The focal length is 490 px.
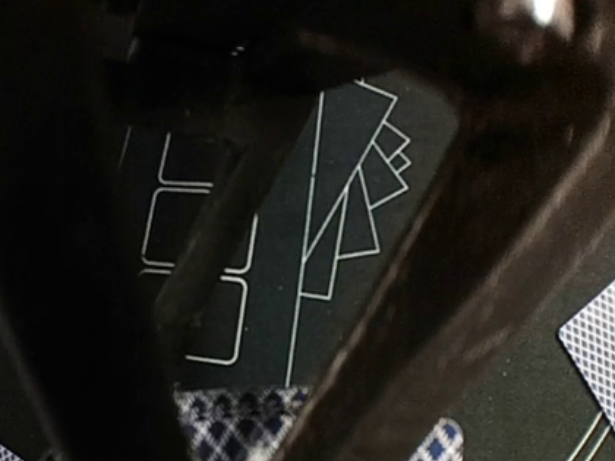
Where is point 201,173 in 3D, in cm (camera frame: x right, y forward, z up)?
(-4.4, 20.3, 2.4)

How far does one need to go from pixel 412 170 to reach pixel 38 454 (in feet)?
0.647

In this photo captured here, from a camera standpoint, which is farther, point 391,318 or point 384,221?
point 384,221

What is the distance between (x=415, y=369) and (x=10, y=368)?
8.15 inches

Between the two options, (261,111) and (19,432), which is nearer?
(261,111)

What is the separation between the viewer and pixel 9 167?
28 millimetres

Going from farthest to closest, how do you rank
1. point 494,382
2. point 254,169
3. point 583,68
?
1. point 494,382
2. point 254,169
3. point 583,68

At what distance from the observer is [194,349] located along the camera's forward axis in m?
0.181

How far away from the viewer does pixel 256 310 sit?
7.24 inches

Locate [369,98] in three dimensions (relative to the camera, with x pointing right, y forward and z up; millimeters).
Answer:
(27, 208, 57)

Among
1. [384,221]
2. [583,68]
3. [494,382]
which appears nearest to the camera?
[583,68]

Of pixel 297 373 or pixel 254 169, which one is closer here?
pixel 254 169

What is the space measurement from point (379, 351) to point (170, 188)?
17.5cm

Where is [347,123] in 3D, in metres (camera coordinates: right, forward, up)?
(0.017, 0.205, 0.045)

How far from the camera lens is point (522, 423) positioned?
163 mm

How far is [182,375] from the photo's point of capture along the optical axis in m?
0.178

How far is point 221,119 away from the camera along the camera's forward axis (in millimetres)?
114

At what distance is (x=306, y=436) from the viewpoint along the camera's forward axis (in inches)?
1.75

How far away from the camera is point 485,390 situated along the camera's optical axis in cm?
16.8

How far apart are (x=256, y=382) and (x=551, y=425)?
11.5 centimetres

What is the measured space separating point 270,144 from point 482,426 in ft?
0.416

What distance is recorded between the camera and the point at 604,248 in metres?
0.181

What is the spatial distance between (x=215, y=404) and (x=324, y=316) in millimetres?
114
